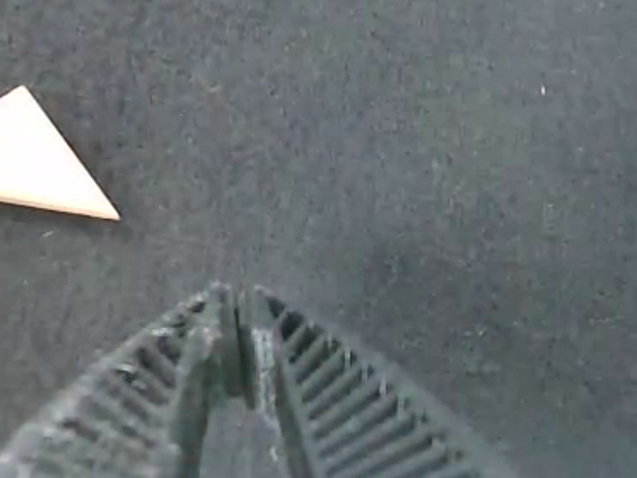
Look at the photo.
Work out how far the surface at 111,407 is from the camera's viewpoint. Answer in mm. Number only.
99

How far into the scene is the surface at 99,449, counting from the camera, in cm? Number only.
9.2

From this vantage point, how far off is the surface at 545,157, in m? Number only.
0.189

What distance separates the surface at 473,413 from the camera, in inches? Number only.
7.1

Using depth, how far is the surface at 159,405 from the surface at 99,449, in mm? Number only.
10

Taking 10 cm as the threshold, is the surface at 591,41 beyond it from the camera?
yes

